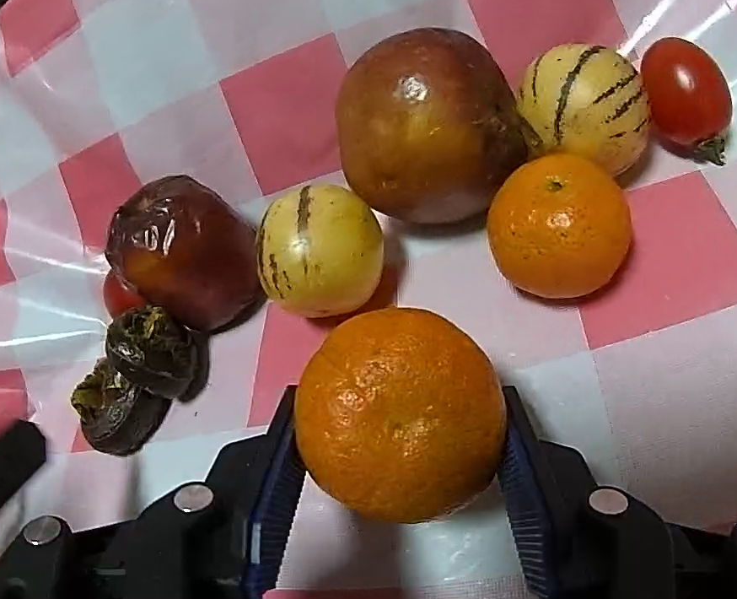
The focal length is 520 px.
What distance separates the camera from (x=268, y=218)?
0.547 feet

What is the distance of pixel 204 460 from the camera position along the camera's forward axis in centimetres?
17.4

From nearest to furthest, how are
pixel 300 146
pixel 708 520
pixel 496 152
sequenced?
pixel 708 520 < pixel 496 152 < pixel 300 146

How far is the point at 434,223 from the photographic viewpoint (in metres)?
0.177

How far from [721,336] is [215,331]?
0.188m

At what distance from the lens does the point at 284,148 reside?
216mm

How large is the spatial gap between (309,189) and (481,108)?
0.200ft

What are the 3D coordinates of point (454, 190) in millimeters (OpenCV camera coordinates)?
(26, -34, 158)

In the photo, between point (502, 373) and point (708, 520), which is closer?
point (708, 520)

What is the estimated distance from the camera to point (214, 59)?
199 millimetres

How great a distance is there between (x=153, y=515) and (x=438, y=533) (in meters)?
0.075

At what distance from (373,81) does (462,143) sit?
0.036 meters

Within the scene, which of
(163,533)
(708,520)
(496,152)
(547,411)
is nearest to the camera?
(163,533)

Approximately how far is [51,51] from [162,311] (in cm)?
15.0

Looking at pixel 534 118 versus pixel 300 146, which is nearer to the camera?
pixel 534 118

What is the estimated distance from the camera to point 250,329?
0.676 ft

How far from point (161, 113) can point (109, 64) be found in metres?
0.038

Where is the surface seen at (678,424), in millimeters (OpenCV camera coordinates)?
(75, 32, 109)

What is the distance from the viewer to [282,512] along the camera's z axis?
0.090 meters

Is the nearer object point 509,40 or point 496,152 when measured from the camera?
point 496,152

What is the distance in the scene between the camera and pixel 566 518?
7.4 centimetres

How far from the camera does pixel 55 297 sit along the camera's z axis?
0.840ft

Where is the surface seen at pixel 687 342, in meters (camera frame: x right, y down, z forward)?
(0.084, 0.012, 0.119)
